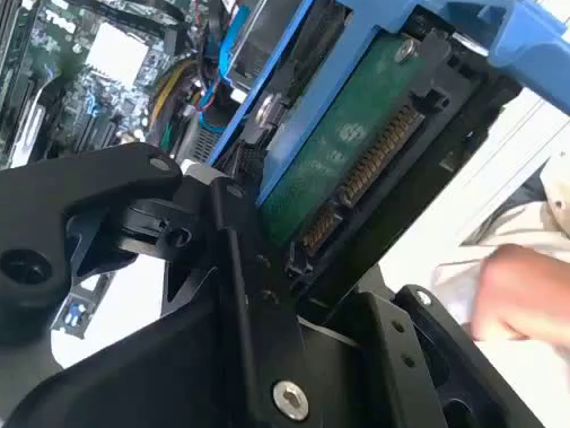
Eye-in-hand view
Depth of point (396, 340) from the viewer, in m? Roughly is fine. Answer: around 0.09 metres
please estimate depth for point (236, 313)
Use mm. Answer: around 76 millimetres
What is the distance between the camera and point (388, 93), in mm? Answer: around 96 millimetres
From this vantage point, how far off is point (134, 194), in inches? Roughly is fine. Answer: around 4 inches
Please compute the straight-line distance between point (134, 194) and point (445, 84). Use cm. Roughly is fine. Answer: around 7 centimetres
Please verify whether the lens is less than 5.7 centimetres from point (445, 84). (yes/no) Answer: no
